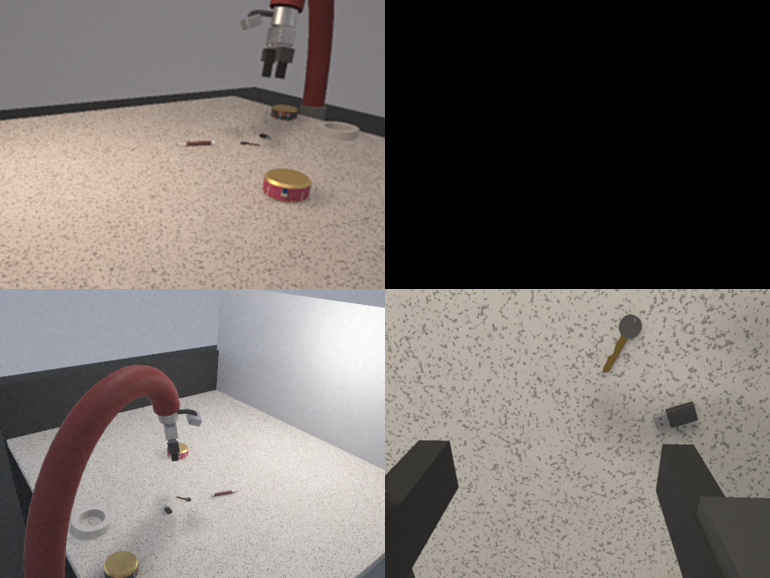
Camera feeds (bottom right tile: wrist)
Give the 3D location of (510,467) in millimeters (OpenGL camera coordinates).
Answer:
(-68, -34, -328)

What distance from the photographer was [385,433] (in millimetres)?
336

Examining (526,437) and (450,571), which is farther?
(450,571)

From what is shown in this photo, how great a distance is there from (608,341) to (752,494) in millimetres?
193

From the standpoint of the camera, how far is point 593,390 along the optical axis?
0.953ft

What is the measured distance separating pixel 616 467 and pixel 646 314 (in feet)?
0.456

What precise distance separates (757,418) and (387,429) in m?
0.354

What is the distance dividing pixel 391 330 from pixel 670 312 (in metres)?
0.249

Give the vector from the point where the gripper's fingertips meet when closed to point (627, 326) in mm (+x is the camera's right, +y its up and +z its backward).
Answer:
(49, 100, -142)

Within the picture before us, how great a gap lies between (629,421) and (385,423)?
0.808 feet

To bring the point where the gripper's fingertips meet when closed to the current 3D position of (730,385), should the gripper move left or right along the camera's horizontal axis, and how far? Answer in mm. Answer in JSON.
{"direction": "right", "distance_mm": 137}

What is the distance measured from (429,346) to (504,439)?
4.29 inches

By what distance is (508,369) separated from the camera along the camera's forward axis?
0.968 ft

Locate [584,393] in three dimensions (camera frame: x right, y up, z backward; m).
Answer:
(0.006, 0.036, -0.293)

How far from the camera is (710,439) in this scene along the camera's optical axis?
0.951 ft

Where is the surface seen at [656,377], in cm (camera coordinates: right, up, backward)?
(6.8, 4.8, -27.9)

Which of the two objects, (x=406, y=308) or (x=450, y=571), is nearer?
(x=406, y=308)

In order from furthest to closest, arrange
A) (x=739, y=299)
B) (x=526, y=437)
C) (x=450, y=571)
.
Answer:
(x=450, y=571)
(x=526, y=437)
(x=739, y=299)

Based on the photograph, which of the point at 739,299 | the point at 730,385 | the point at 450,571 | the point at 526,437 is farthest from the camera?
the point at 450,571

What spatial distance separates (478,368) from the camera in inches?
11.78

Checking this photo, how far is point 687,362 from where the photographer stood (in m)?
0.272

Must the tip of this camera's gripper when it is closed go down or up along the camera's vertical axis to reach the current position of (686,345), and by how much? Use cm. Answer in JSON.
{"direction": "up", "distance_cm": 8.4}

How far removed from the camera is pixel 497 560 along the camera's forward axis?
37.0 centimetres

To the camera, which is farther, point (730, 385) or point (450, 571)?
point (450, 571)

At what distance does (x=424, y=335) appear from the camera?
296 mm

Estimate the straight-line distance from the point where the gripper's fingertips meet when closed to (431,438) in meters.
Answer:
0.250

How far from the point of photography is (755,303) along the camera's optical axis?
9.87 inches
